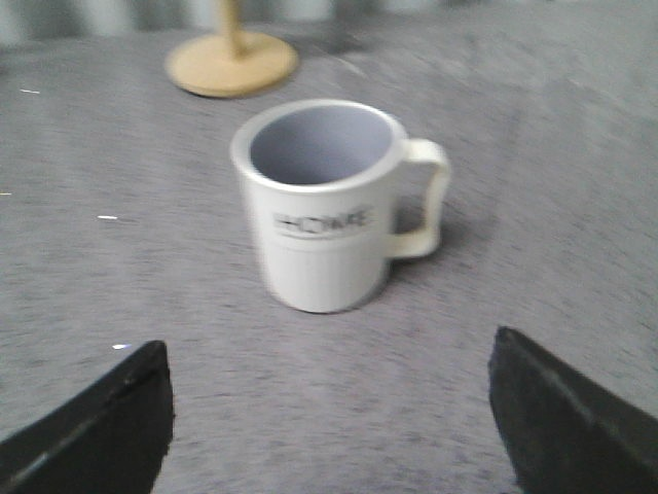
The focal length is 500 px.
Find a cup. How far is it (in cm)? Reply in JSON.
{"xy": [316, 162], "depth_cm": 30.2}
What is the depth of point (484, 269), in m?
0.31
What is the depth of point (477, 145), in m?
0.41
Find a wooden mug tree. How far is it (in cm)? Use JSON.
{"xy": [236, 62], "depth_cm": 51.1}
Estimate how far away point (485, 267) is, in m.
0.31
